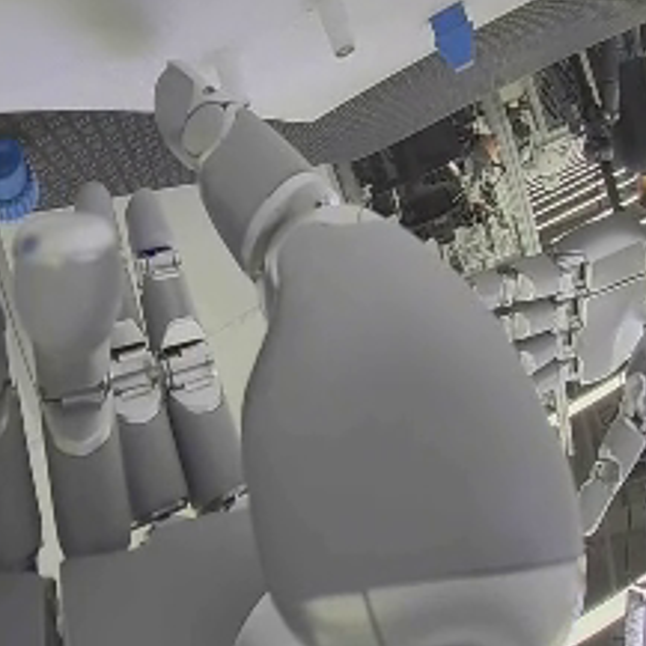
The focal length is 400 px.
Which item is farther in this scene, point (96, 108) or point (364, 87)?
point (364, 87)

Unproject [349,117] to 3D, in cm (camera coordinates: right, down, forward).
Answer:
(2.7, -15.0, 35.0)

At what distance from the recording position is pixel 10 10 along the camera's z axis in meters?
0.060

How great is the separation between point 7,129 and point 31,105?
0.082 ft

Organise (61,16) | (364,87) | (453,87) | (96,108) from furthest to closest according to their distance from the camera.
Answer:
(453,87), (364,87), (96,108), (61,16)

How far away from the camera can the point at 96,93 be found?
11.5 cm

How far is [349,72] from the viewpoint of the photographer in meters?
0.220

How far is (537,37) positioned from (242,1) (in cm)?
34.1

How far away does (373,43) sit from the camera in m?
0.190

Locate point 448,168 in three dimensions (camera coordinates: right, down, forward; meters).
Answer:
(0.553, -0.524, 1.652)

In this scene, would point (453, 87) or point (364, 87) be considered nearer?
point (364, 87)

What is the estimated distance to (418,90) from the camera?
0.348 meters

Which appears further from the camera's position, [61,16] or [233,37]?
[233,37]

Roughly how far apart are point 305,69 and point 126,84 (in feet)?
0.319

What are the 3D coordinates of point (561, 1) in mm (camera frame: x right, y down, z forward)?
(191, -189, 241)

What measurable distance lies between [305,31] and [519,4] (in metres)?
0.160

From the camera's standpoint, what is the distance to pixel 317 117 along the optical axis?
0.293 m

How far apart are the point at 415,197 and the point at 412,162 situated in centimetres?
13.4

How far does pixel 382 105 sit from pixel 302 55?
0.212 m

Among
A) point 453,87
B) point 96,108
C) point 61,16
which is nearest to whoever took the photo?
point 61,16

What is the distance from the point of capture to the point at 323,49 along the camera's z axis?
17.1 centimetres

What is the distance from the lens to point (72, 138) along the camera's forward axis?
0.472 feet

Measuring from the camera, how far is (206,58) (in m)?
0.131
